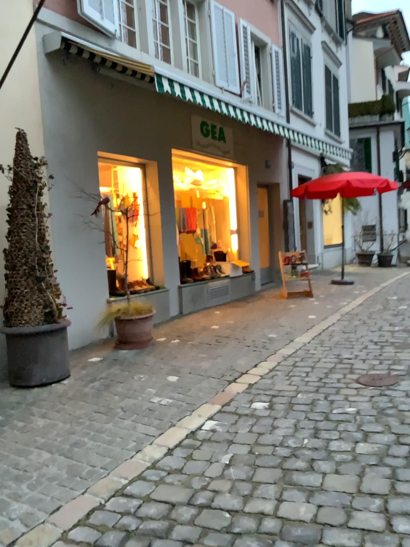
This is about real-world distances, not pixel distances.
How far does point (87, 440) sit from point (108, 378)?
110cm

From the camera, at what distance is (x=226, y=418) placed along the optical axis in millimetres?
3074

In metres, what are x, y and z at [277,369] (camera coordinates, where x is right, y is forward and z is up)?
(0.65, 4.01, -0.90)

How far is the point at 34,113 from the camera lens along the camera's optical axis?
4.45 m

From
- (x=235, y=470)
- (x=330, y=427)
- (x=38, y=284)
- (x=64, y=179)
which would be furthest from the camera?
(x=64, y=179)

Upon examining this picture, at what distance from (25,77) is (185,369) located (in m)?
3.17

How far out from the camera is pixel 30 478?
2.46 meters

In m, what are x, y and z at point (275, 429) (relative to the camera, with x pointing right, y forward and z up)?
(0.45, 2.84, -1.01)

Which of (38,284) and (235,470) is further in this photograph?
(38,284)

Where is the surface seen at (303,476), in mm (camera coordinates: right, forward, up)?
(499, 2283, -1052)

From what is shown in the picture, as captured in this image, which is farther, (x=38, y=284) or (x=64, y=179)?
(x=64, y=179)

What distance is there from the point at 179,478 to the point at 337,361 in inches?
84.6

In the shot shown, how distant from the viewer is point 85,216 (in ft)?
15.9

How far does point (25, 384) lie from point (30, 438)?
984mm

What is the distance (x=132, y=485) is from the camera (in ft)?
7.77

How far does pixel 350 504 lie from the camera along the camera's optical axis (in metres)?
2.02

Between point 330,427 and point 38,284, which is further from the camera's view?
point 38,284

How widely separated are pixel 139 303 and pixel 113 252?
617 millimetres

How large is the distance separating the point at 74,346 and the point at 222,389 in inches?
81.9

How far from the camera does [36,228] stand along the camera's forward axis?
12.7 ft

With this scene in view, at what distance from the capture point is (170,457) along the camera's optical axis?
2.62 meters

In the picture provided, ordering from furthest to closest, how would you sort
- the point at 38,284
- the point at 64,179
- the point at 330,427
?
the point at 64,179, the point at 38,284, the point at 330,427

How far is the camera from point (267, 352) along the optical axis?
4461 millimetres
